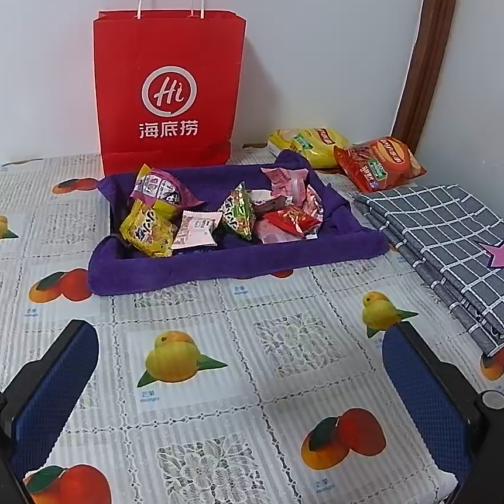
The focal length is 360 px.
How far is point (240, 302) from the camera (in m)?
0.399
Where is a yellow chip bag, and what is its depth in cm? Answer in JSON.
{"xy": [150, 232], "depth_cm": 41.6}
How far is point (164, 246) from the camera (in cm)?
42.3
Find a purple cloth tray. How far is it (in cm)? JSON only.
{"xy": [117, 270], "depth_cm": 37.8}
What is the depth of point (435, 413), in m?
0.073
